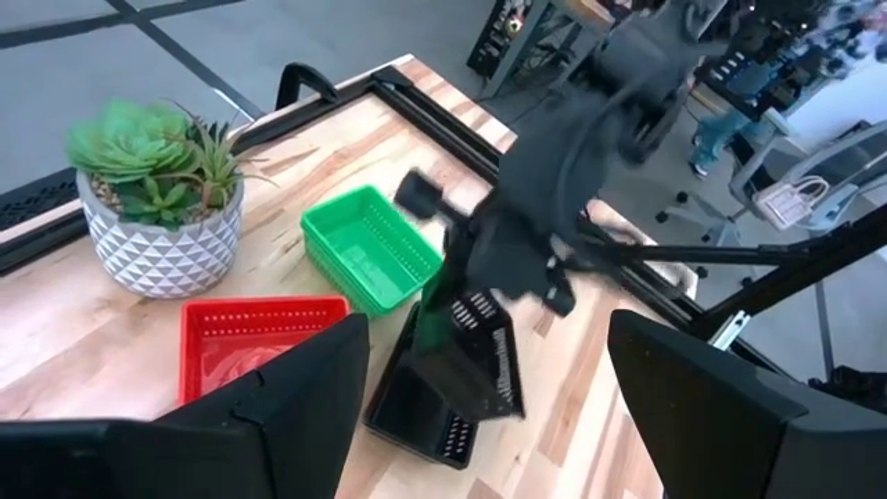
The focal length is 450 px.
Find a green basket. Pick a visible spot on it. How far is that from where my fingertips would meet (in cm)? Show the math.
Where the fingertips would meet: pixel (489, 332), depth ≈ 11.0 cm
Green basket: pixel (370, 254), depth ≈ 60.2 cm
Forward = object depth − fingertip depth = 60.2 − 11.0 = 49.2 cm
Right of the fingertips ≈ -11.3 cm
Down from the fingertips ≈ -1.9 cm
Distance = √(forward² + right² + down²) = √(49.2² + (-11.3)² + (-1.9)²) = 50.5 cm
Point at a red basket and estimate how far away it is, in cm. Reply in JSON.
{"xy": [241, 330], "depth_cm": 46.0}
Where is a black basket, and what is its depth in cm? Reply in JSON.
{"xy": [410, 417], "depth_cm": 48.6}
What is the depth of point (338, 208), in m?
0.57
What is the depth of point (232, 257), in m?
0.49
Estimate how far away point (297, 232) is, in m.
0.59
